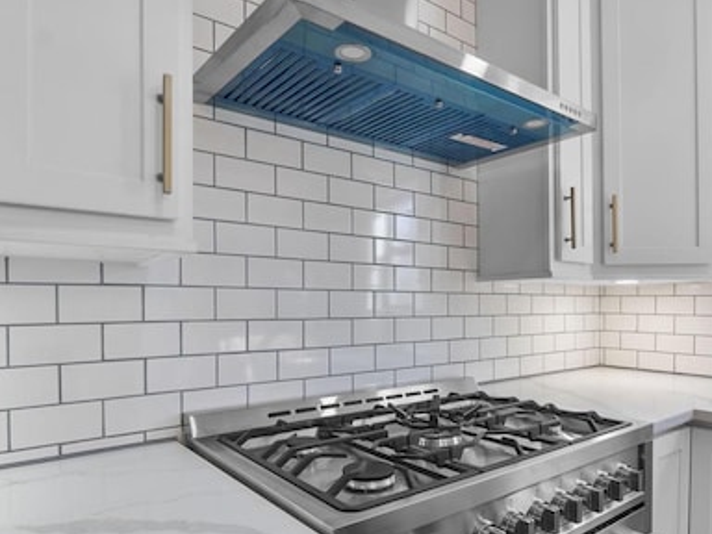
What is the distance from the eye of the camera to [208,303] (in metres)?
1.44

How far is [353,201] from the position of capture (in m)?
1.72

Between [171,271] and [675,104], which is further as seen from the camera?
[675,104]

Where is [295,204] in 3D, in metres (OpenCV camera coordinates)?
(-0.16, -0.17, 1.60)

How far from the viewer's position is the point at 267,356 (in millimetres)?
1520

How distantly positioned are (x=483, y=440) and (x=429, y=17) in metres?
1.48

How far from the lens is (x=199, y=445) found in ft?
4.20

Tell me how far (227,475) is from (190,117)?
0.69m

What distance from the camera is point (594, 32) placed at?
1906mm

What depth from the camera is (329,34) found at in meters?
1.12

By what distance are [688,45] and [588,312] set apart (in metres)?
1.18

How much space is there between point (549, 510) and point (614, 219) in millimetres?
1168

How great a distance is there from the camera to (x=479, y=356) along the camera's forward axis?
1.99 metres

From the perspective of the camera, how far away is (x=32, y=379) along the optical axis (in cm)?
123

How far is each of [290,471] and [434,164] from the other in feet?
4.01

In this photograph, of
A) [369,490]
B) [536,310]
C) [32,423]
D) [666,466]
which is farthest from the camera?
[536,310]

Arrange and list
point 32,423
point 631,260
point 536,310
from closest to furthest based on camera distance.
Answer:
1. point 32,423
2. point 631,260
3. point 536,310

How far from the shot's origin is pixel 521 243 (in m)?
1.83

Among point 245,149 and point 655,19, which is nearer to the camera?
point 245,149

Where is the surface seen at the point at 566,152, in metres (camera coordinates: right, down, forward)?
(0.71, -0.38, 1.77)

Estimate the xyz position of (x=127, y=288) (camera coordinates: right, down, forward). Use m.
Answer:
(-0.52, 0.06, 1.35)

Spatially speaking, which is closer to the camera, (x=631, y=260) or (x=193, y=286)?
(x=193, y=286)

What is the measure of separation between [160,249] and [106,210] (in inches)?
4.0
